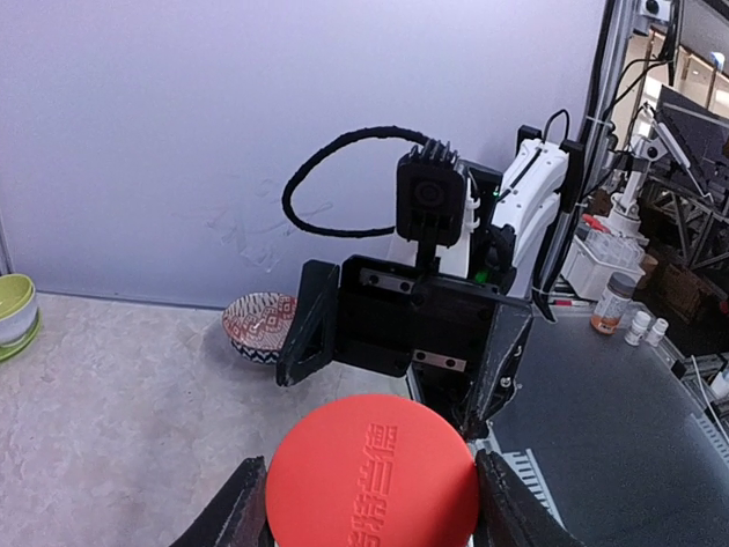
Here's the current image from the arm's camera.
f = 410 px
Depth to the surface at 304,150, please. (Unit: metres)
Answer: 0.562 m.
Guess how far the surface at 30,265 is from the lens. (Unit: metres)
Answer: 0.587 m.
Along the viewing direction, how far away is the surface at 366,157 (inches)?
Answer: 22.7 in.
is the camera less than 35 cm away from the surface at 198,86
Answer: No.
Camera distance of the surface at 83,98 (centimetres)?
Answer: 46.9 cm.
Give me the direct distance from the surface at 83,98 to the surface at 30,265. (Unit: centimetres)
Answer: 34.1 cm.
